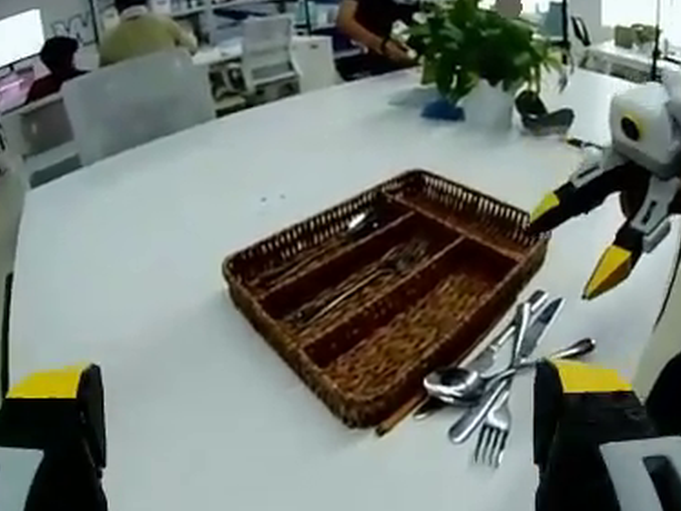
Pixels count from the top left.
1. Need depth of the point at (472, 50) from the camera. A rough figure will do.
Approx. 73 cm
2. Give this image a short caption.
Robot workspace with cutlery and wicker tray
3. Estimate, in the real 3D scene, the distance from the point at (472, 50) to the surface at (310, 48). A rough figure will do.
Approx. 250 cm
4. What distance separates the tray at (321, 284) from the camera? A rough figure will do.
Approx. 45 cm
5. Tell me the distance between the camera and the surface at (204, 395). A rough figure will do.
Approx. 35 cm
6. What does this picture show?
A robot's grippers are around a white table in an office, where a woven divided tray sits beside a pile of cutlery, with a leafy plant and people in the background.
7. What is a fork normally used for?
It is used for picking up and eating food.
